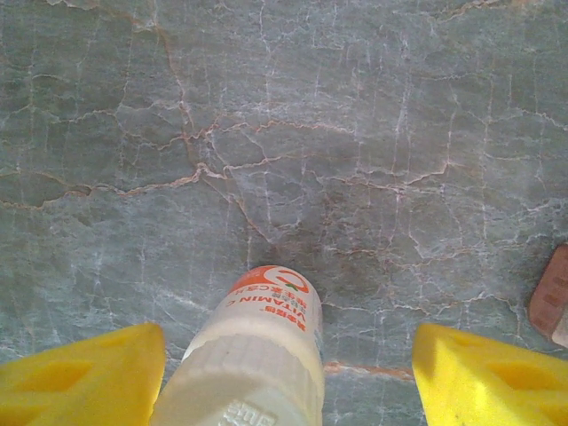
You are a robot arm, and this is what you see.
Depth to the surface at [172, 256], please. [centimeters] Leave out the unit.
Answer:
16.1
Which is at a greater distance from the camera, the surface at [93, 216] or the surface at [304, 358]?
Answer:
surface at [93, 216]
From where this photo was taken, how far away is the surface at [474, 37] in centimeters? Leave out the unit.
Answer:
13.9
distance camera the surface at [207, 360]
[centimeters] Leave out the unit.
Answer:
8.1
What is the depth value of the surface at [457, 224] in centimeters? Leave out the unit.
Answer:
14.8
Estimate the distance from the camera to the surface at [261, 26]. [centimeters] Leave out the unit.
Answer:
14.6
